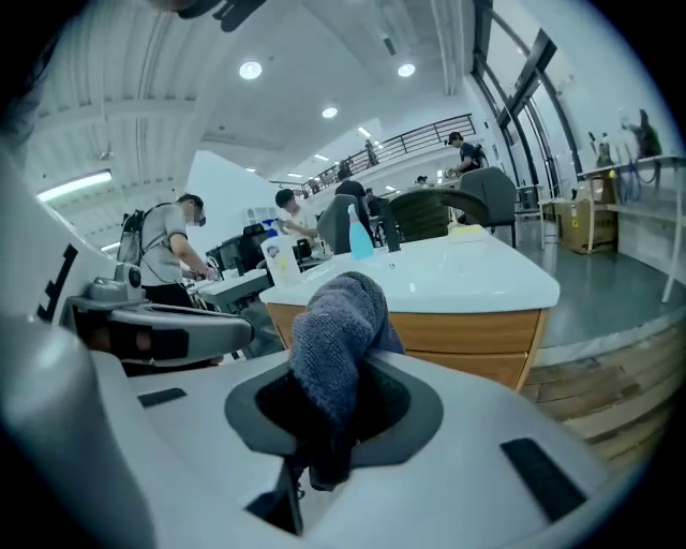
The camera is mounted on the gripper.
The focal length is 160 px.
### how far away is pixel (336, 130) from the camera in this shot
Report lengths in m. Leave out the unit.
4.708

### Please tell me the depth of the dark blue-grey terry cloth at (338, 316) as seen from the camera. Report lengths in m. Leave out the unit.
0.088

### Distance of pixel (361, 284) from the lens (m)? Leave out the unit.
0.110

### At what distance from the camera does pixel (276, 230) appear (m)? Leave out the unit.
0.446

### camera to pixel (273, 248) longer than camera to pixel (442, 195)? Write 1 for yes and 0 for no.
0

### From this vantage point, how far off is pixel (333, 135) (m)? Leave out the unit.
4.919

### distance from the dark blue-grey terry cloth at (338, 316) to pixel (303, 160) (m)? Leave out the unit.
7.005

